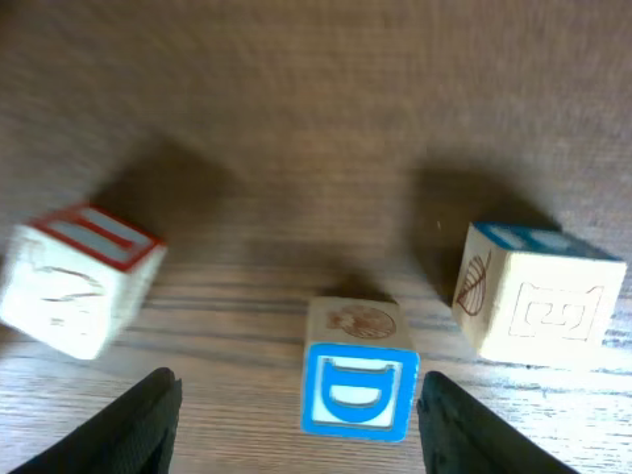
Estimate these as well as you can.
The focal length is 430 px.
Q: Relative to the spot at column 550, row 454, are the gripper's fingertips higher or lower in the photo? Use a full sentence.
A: The gripper's fingertips are higher in the photo.
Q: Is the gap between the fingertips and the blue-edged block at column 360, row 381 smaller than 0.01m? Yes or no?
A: No
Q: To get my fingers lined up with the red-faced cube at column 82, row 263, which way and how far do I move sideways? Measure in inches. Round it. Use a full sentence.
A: The TCP must translate sideways to align with the red-faced cube at column 82, row 263, by 2in left.
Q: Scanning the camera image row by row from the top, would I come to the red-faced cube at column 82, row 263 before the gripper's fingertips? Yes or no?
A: Yes.
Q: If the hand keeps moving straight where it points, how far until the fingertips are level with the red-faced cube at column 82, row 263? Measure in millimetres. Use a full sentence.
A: Only counting the approach direction, the red-faced cube at column 82, row 263 is forward of the fingertip plane by 25mm.
